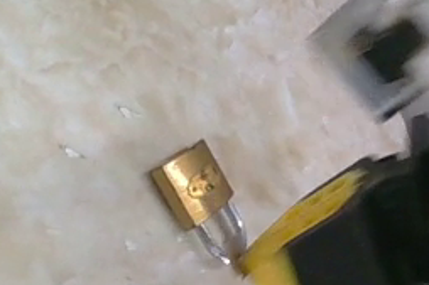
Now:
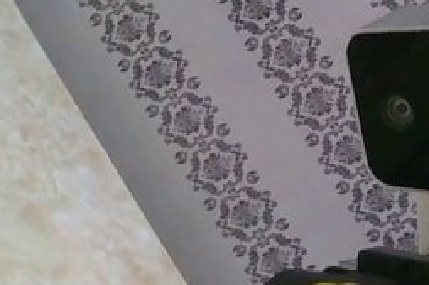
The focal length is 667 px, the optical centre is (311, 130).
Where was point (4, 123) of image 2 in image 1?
out of view
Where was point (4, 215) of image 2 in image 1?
[300, 56]
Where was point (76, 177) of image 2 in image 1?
hidden
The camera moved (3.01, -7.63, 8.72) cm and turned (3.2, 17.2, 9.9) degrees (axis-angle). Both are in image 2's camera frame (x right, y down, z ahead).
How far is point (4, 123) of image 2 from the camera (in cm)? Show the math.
Same point in image 1: out of view, so can't triangulate
Depth by eye ~ 54.4 cm
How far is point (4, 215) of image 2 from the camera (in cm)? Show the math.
Same point in image 1: (300, 56)
Lens distortion: small
With the camera's turn undone = (300, 56) rotated by (-3.2, -17.2, -9.9) degrees = (84, 112)
Parallax in y = 112 - 215 = -103 px
Pixels from centre = 112 - 130 = -18 px
Depth = (focal length * move down - pixels from centre * move ahead) / parallax = (667 * (-7.63) - (-18) * 8.72) / (-103) = (-5089.21 - (-156.96)) / (-103) = -4932.25 / (-103) = 47.9 cm
